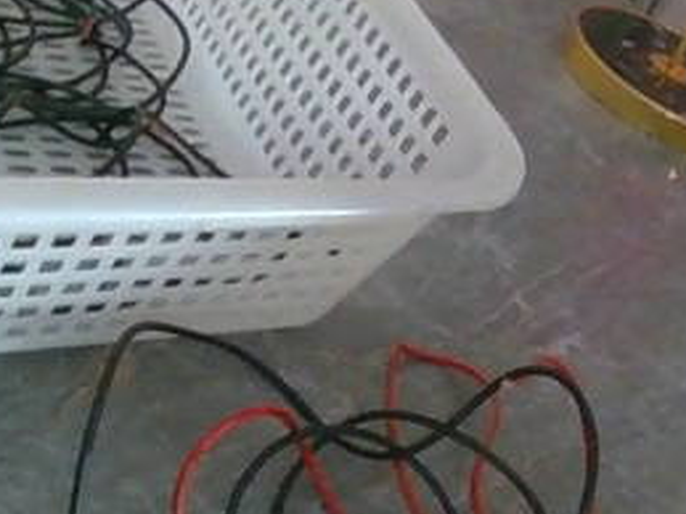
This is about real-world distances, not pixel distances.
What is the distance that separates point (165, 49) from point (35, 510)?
0.260m

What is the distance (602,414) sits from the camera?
44.3 cm

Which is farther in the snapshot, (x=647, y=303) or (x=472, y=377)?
(x=647, y=303)

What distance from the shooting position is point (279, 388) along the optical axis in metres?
0.385

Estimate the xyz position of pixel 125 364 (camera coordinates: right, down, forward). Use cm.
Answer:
(-7.4, 3.7, 37.0)

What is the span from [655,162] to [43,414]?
43.0cm

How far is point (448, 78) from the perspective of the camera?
385 millimetres

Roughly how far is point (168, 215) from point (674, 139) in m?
0.476

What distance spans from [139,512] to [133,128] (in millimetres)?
174

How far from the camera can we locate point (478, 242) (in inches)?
19.76

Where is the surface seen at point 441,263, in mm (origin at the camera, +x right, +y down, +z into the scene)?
(46, 3, 478)

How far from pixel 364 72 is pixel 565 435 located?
0.170 meters

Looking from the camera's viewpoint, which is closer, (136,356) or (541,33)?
(136,356)

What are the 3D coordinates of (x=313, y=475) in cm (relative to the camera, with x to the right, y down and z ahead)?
(-0.9, 7.4, 35.9)

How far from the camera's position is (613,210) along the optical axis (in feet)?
1.881

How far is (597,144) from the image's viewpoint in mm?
628

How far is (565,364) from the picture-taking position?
1.503 feet

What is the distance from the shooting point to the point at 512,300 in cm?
47.7

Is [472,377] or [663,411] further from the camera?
[663,411]

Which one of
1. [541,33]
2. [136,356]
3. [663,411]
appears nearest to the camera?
[136,356]

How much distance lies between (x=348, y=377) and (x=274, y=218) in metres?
0.130

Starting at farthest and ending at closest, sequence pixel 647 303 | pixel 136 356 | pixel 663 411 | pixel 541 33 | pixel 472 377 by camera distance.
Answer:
pixel 541 33 → pixel 647 303 → pixel 663 411 → pixel 472 377 → pixel 136 356

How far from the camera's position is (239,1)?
491 millimetres
